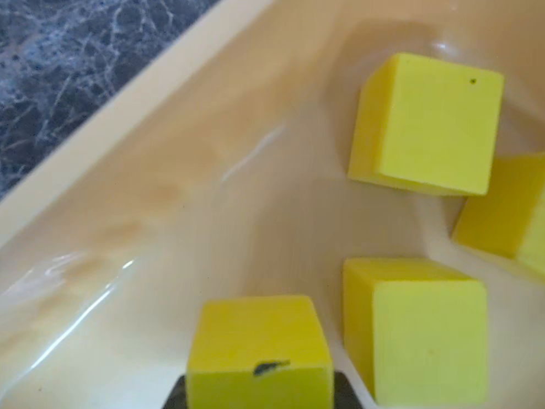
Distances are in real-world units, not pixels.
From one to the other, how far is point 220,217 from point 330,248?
0.038 m

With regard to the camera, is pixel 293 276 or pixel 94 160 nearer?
pixel 94 160

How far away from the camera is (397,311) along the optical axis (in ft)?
0.318

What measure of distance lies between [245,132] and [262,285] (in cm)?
4.7

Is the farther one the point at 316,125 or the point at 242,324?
the point at 316,125

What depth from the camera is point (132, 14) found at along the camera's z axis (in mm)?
120

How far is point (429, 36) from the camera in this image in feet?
0.393

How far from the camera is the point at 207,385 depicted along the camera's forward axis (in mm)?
75

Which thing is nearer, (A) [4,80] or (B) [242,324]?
(B) [242,324]

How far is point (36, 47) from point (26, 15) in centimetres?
1.1

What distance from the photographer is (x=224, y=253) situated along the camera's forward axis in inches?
4.85

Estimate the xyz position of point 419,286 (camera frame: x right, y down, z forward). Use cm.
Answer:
(3.7, 1.9, 9.7)

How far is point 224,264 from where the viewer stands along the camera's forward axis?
123 millimetres

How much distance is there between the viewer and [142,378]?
12.4 cm

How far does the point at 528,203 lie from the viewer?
10.0cm

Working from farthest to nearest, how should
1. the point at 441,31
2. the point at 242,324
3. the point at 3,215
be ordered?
the point at 441,31 > the point at 242,324 > the point at 3,215

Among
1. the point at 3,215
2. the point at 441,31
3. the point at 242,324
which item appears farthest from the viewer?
the point at 441,31

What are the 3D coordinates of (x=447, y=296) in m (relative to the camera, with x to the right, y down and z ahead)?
(0.044, 0.021, 0.097)

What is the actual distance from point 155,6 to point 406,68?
8.4 cm

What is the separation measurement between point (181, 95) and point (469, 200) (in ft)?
0.333

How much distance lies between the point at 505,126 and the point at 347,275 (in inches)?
2.77

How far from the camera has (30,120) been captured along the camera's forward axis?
120 millimetres

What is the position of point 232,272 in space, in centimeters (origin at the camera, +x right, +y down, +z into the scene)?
(-1.3, 2.1, 12.4)
